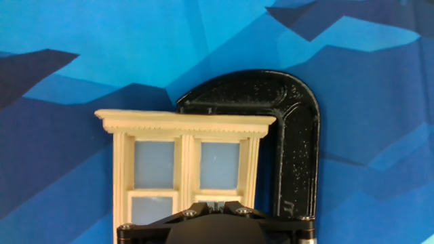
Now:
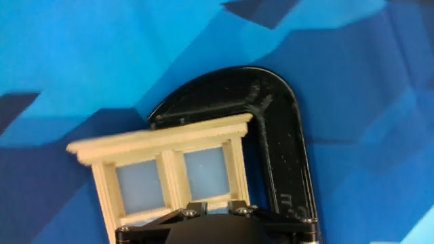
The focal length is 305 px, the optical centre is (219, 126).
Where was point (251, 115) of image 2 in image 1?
[274, 119]
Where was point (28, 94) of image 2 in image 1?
[67, 54]
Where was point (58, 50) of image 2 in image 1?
[105, 19]
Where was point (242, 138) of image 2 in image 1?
[260, 139]
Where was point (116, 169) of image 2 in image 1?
[135, 143]
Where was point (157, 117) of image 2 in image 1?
[186, 102]
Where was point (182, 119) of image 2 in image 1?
[210, 109]
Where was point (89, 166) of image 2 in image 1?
[111, 134]
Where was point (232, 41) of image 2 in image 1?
[271, 46]
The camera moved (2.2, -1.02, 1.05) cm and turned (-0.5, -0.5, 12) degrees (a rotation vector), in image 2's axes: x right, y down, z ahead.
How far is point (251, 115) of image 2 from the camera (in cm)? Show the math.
In image 1: (274, 119)
Lens distortion: small
Corrected for the turn = (274, 119) rotated by (0.5, 0.5, -12) degrees = (274, 105)
Disparity in x = 274 - 251 = 23 px
Pixels from centre = 274 - 219 = 55 px
Depth = (focal length * move right - pixels from centre * move ahead) / disparity = (305 * 2.2 - 55 * 1.05) / 23 = (671 - 57.75) / 23 = 613.25 / 23 = 26.7 cm
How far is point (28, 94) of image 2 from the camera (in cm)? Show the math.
In image 1: (67, 54)
Lens distortion: small
Corrected for the turn = (67, 54) rotated by (0.5, 0.5, -12) degrees = (58, 84)
Disparity in x = 58 - 28 = 30 px
Pixels from centre = 58 - 219 = -161 px
Depth = (focal length * move right - pixels from centre * move ahead) / disparity = (305 * 2.2 - (-161) * 1.05) / 30 = (671 - (-169.05)) / 30 = 840.05 / 30 = 28.0 cm
